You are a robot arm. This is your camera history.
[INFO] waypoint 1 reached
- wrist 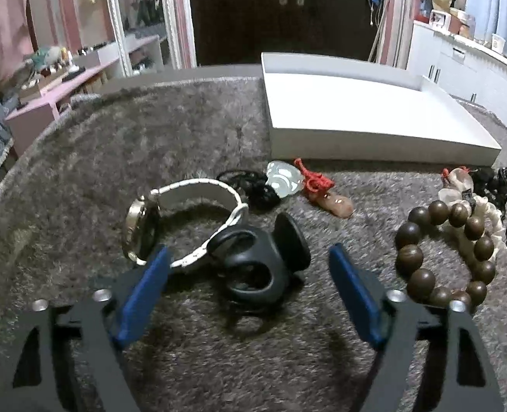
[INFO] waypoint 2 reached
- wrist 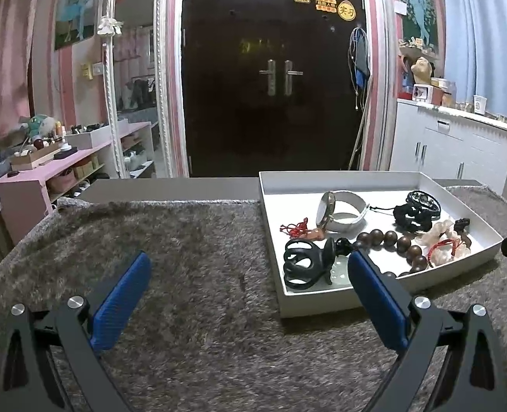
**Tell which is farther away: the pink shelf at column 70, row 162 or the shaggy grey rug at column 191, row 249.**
Seen from the camera, of the pink shelf at column 70, row 162 and the shaggy grey rug at column 191, row 249 the further one is the pink shelf.

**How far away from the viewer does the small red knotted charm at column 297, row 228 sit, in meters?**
Along the camera's viewing axis, the small red knotted charm at column 297, row 228 is 0.278 meters out.

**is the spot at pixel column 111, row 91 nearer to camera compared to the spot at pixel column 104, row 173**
Yes.

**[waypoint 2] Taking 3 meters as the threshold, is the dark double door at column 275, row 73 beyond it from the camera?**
No.

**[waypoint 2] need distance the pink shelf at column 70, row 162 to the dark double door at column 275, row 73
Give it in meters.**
Straight-line distance, the pink shelf at column 70, row 162 to the dark double door at column 275, row 73: 1.462 meters.

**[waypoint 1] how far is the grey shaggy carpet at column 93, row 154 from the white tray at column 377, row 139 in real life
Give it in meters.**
From the white tray at column 377, row 139 to the grey shaggy carpet at column 93, row 154 it is 0.287 meters.

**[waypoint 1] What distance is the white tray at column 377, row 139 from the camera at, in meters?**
The estimated depth of the white tray at column 377, row 139 from the camera is 0.186 meters.

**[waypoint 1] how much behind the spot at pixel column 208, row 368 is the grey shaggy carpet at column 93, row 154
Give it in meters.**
Depth-wise, the grey shaggy carpet at column 93, row 154 exceeds the spot at pixel column 208, row 368 by 0.115 meters.

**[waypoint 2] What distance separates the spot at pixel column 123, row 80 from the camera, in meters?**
In camera coordinates, the spot at pixel column 123, row 80 has a depth of 1.242 meters.

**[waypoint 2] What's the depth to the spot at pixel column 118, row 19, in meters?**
The depth of the spot at pixel column 118, row 19 is 1.018 meters.

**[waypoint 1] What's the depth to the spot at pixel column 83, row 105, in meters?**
Measured from the camera, the spot at pixel column 83, row 105 is 0.298 meters away.

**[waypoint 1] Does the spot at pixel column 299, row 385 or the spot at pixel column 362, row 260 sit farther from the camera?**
For the spot at pixel column 299, row 385 versus the spot at pixel column 362, row 260, the deeper object is the spot at pixel column 362, row 260.

